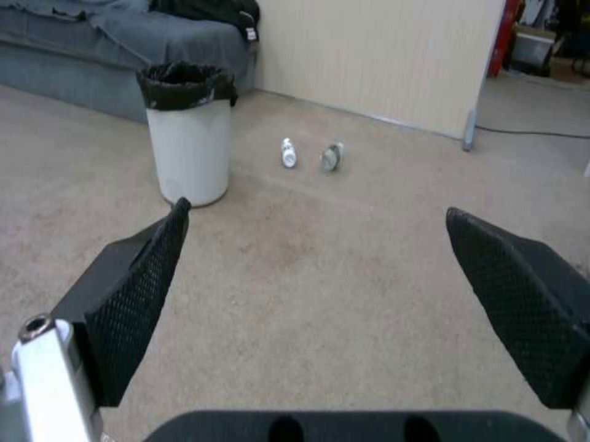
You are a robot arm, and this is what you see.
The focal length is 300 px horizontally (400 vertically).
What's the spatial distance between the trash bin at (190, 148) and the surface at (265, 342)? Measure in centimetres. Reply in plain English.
In the real scene, the trash bin at (190, 148) and the surface at (265, 342) are separated by 44.2 centimetres, point to point.
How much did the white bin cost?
The photo doesn't show what the bin cost, so I can't tell.
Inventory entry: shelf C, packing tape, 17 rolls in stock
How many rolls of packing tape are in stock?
17 rolls
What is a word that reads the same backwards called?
A word that reads the same backwards is called a palindrome.
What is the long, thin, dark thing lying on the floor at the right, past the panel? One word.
Cable
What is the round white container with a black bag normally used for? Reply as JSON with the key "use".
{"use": "holding trash"}
